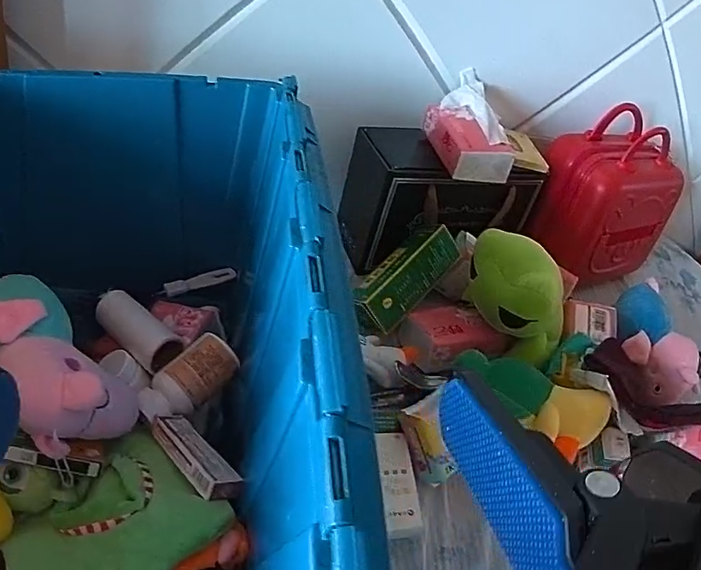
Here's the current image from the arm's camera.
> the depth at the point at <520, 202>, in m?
0.800 m
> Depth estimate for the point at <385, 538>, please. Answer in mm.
216 mm
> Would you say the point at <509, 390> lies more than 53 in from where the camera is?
no
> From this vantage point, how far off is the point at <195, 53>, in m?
0.667 m
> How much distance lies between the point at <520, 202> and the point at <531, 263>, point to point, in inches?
8.9 in
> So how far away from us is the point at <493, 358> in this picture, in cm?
67.8 cm
